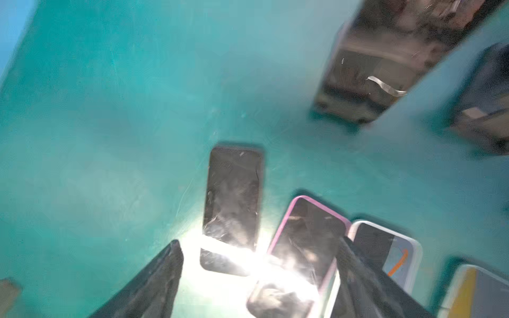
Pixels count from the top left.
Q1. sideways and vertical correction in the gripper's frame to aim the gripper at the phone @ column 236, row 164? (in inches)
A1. left by 1.0, down by 1.2

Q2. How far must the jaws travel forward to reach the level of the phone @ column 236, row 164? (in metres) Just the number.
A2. 0.142

